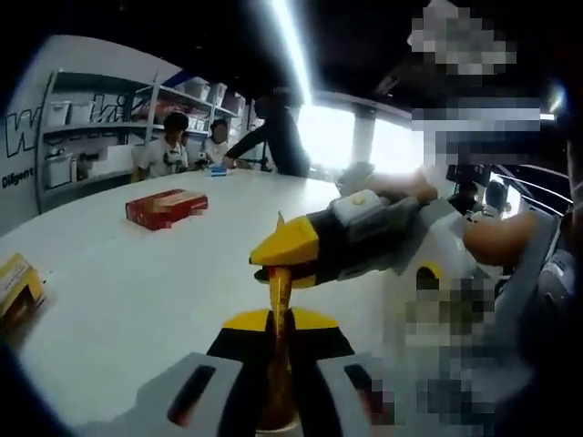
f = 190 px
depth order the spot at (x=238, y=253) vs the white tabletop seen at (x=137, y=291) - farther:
The spot at (x=238, y=253).
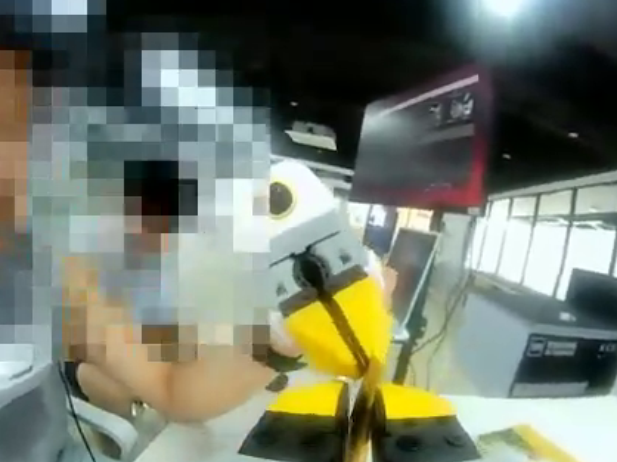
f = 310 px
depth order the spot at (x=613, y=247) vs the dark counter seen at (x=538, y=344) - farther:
The spot at (x=613, y=247).
